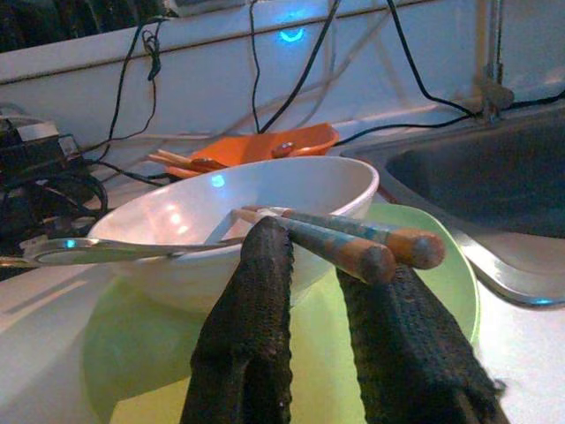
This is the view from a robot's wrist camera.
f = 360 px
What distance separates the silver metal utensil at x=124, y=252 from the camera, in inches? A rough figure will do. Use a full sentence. Relative to the camera, the silver metal utensil at x=124, y=252 sits at a depth of 5 in.
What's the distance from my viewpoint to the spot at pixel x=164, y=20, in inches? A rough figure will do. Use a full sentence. The spot at pixel x=164, y=20 lies at roughly 20 in from the camera.
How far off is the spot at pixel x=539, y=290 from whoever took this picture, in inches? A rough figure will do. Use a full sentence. The camera sees the spot at pixel x=539, y=290 at a depth of 7 in.
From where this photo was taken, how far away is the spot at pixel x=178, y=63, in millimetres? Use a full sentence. The camera sees the spot at pixel x=178, y=63 at a depth of 531 mm.
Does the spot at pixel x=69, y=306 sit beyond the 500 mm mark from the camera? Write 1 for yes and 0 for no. 0
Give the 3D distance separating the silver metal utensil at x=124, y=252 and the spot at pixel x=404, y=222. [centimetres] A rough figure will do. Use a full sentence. The silver metal utensil at x=124, y=252 and the spot at pixel x=404, y=222 are 19 cm apart.
